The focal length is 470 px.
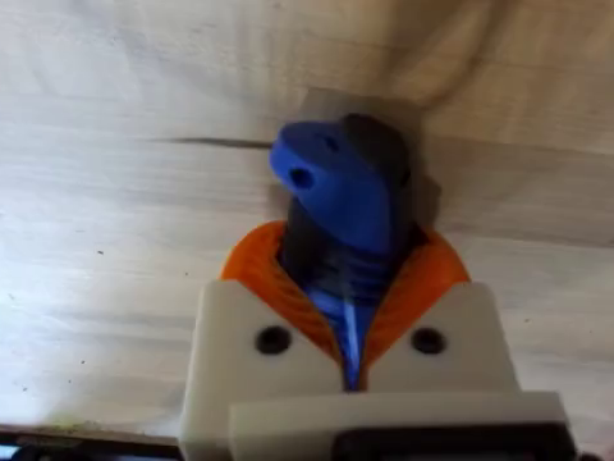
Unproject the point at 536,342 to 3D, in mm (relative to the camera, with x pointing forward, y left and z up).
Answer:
(239, -121, -59)

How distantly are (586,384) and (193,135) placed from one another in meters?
0.269

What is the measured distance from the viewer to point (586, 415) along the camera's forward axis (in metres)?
0.304

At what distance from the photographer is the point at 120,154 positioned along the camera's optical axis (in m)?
0.180

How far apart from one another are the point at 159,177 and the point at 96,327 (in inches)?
4.75

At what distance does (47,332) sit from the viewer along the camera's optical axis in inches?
10.68

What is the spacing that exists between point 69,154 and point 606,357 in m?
0.284

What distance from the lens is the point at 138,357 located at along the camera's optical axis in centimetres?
29.3

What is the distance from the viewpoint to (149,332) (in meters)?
0.267

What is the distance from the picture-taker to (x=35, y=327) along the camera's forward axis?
26.8 centimetres

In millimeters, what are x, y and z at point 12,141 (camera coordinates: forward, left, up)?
(183, 109, 33)

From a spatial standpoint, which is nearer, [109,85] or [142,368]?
[109,85]

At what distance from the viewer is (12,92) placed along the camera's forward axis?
168mm

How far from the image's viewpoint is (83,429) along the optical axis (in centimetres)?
36.6

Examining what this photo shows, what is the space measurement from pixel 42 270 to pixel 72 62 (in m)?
0.116

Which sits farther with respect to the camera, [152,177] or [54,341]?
[54,341]

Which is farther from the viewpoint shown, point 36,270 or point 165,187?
point 36,270
